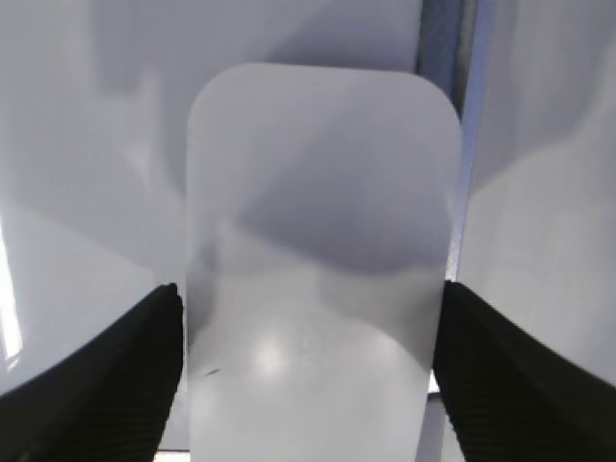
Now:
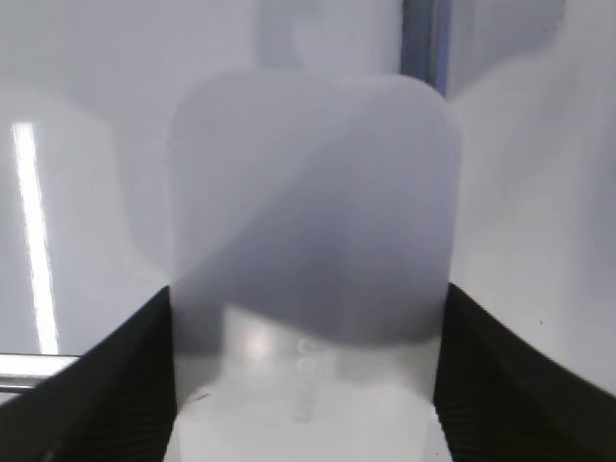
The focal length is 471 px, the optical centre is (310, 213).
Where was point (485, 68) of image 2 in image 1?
[528, 74]
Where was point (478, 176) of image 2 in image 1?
[507, 219]
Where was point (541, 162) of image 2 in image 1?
[590, 202]
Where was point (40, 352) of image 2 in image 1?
out of view
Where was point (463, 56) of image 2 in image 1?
[499, 55]
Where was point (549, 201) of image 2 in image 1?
[594, 252]
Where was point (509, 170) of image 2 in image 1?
[548, 212]
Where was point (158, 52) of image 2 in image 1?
[49, 37]
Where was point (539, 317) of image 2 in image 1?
hidden
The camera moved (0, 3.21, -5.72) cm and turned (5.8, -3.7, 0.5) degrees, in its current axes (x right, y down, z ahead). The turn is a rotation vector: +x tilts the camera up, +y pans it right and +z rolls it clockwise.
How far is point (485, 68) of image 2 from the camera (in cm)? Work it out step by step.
Match in image 1: (528, 74)
Lens distortion: small
With the camera's turn undone = (528, 74) rotated by (-5.8, 3.7, -0.5) degrees = (559, 119)
Shift in x = 559 - 485 = 74 px
Pixels from centre = 559 - 310 = 249 px
Depth = (focal length × move right - pixels from centre × move ahead) / shift = (471 × 0 - 249 × (-5.72)) / 74 = (0 - (-1424.28)) / 74 = 1424.28 / 74 = 19.2 cm
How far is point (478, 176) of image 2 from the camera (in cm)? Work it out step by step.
Match in image 1: (507, 219)
Lens distortion: small
With the camera's turn undone = (507, 219) rotated by (-5.8, 3.7, -0.5) degrees = (545, 266)
Shift in y = 266 - 176 = 90 px
Pixels from centre = 266 - 213 = 53 px
Depth = (focal length × move down - pixels from centre × move ahead) / shift = (471 × 3.21 - 53 × (-5.72)) / 90 = (1511.91 - (-303.16)) / 90 = 1815.07 / 90 = 20.2 cm
